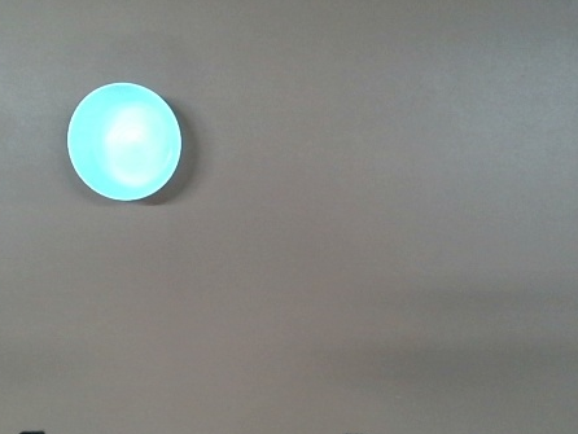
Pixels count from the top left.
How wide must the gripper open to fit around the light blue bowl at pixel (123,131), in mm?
Looks like 119 millimeters.

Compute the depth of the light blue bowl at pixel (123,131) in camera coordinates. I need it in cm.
That's 55.1 centimeters.

